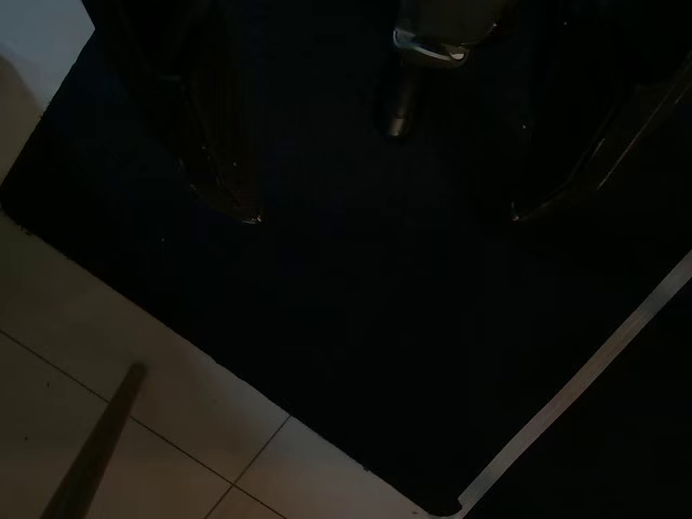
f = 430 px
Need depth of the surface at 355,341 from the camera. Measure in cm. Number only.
72.5
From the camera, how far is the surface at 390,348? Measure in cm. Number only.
72.8
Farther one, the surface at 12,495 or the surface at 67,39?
surface at 12,495
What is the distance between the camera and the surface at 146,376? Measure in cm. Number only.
74.1
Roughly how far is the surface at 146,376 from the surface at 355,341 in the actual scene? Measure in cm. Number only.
36.8
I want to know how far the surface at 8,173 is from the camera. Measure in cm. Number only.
67.4
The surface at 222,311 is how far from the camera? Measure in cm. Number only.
71.6
